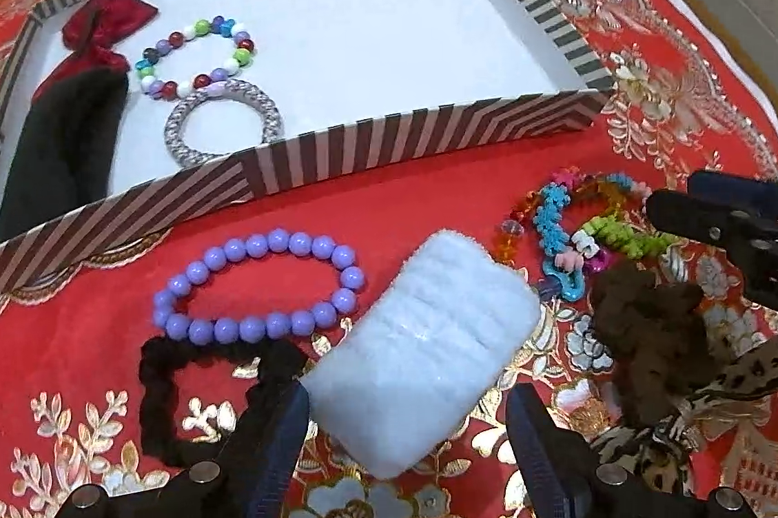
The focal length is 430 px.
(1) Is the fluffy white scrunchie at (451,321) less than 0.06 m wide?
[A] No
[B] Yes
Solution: B
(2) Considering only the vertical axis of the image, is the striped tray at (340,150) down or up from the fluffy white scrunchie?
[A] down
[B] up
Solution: B
